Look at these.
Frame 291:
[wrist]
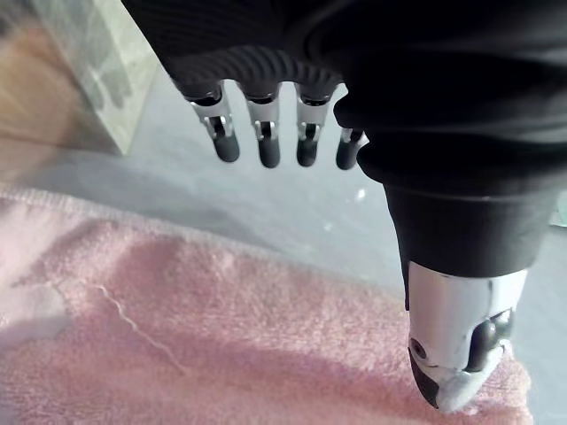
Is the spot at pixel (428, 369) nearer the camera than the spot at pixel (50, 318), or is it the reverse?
The spot at pixel (428, 369).
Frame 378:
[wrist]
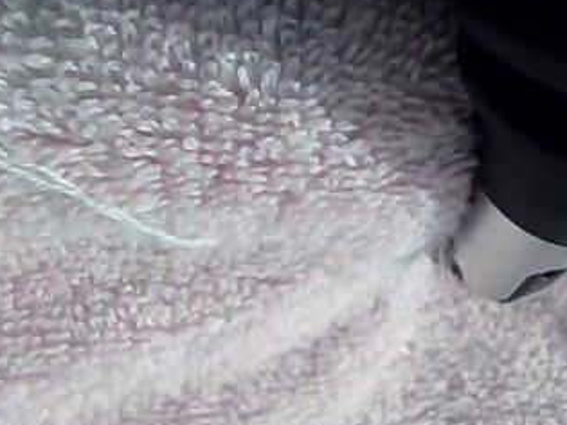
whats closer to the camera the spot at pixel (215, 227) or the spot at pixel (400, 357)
The spot at pixel (215, 227).
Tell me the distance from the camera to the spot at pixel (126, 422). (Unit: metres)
About 0.09 metres.
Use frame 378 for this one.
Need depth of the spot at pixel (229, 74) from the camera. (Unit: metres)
About 0.07 metres.
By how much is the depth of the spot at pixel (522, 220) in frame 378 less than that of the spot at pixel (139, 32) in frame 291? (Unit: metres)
0.09 metres.
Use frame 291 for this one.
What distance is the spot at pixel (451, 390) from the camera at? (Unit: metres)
About 0.08 metres.
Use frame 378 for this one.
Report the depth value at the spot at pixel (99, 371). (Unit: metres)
About 0.09 metres.
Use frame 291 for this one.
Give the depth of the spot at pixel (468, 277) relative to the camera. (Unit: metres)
About 0.06 metres.
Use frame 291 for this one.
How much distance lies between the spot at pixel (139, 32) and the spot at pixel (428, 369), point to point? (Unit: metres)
About 0.21 metres.
